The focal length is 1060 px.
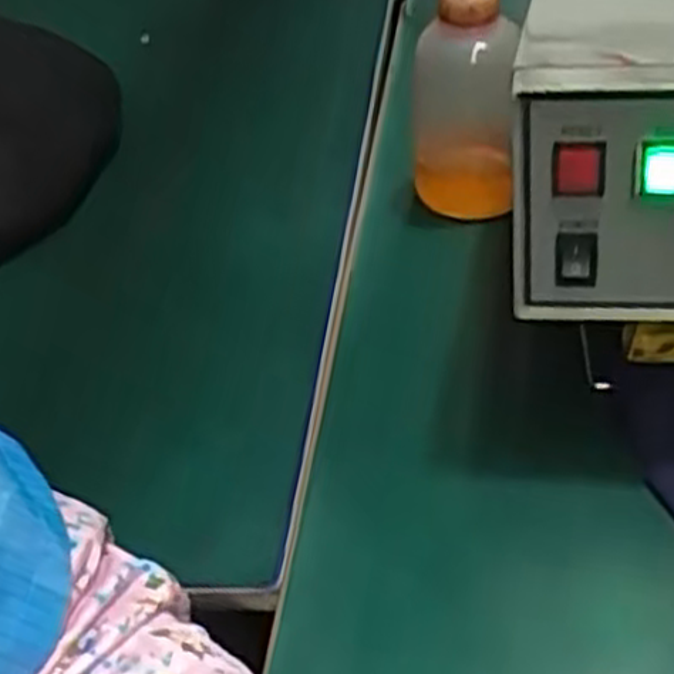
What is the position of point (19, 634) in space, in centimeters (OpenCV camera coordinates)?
(-8.8, 8.3, 29.9)

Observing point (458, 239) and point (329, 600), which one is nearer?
point (329, 600)

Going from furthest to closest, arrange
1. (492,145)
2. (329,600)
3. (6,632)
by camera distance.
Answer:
(492,145), (329,600), (6,632)

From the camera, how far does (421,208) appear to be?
0.607 m

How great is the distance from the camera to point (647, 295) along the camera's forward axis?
1.264 ft

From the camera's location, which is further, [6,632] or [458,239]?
[458,239]

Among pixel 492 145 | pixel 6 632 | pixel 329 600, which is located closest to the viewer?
pixel 6 632

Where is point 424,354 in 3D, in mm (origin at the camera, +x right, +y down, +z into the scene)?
(53, 11, 643)

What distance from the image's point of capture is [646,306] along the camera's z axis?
0.389m

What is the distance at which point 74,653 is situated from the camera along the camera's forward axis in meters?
0.308

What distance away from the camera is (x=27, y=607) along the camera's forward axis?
0.996ft

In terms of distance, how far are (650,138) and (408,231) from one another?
0.879ft

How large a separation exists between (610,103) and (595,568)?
0.543 feet

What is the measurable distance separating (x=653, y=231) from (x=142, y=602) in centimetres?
21.7

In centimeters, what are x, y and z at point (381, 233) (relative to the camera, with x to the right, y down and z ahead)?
(2.7, -6.0, 63.5)

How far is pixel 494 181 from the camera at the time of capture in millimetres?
581

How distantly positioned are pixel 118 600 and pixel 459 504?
15.2cm

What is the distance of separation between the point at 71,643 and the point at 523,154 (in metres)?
0.216

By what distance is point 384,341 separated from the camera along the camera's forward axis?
665 millimetres

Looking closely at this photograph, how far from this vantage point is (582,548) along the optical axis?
0.391 meters

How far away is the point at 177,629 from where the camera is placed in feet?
1.061
